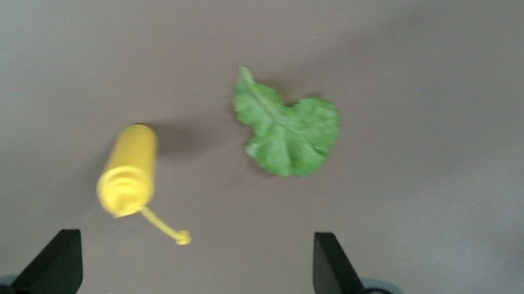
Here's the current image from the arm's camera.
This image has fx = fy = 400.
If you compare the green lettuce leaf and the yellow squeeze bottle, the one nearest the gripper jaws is the yellow squeeze bottle.
